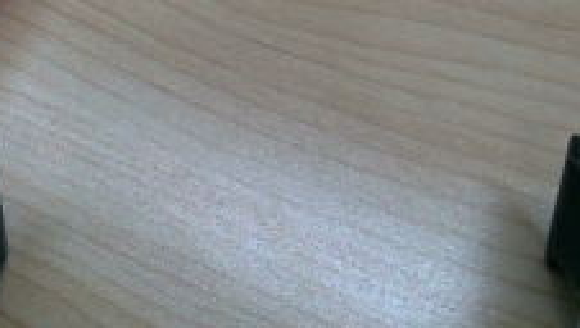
What's the distance from my viewpoint to the surface at x=252, y=29?
About 0.116 meters

How far into the scene is the surface at x=519, y=149, counting from the camera?
About 0.112 meters

From the camera, how far is the surface at x=47, y=83?
About 0.107 meters

the camera and the surface at x=547, y=208 less than 0.2 meters apart? Reply YES or NO.
YES

Work out how far the surface at x=406, y=244 is from the camera's viewpoint.
About 0.103 meters

Straight-line distance, the surface at x=252, y=29 to the surface at x=514, y=78?
About 0.054 meters

